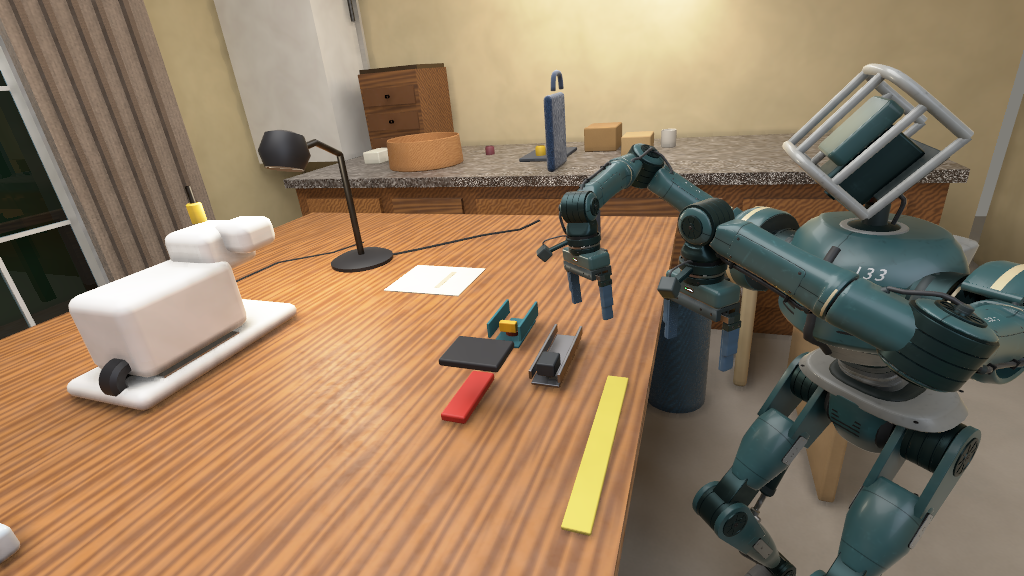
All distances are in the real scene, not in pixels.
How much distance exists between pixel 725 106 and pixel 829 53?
2.161 ft

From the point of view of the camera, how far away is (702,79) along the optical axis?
138.01 inches

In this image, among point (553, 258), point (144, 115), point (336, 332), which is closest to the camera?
point (336, 332)

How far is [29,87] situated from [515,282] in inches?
120.79

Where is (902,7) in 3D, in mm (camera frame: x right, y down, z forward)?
(2343, -1683, 3004)

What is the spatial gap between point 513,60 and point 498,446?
3544 millimetres

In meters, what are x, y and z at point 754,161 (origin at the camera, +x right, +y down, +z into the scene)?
(1.314, -0.686, 2.713)

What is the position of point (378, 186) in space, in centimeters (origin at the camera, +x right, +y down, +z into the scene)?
(-86.5, -65.8, 324.5)

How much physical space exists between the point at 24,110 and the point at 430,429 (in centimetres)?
345.5

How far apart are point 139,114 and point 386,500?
3583 millimetres

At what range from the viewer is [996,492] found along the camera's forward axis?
1.74m

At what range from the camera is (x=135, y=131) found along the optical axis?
3302 mm

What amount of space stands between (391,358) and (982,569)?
6.105 feet

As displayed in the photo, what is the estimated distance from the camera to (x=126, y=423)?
1.20 meters

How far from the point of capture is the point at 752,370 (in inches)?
99.24

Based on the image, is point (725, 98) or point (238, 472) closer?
point (238, 472)

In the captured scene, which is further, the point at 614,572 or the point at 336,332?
the point at 336,332

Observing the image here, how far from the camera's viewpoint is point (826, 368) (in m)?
1.13

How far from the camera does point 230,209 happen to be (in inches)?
165.45

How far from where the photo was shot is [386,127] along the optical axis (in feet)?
12.69

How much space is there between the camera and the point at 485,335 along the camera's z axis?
1.45 m

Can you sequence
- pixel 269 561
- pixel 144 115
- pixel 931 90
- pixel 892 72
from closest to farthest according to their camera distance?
1. pixel 892 72
2. pixel 269 561
3. pixel 931 90
4. pixel 144 115

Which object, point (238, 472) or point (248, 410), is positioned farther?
point (248, 410)
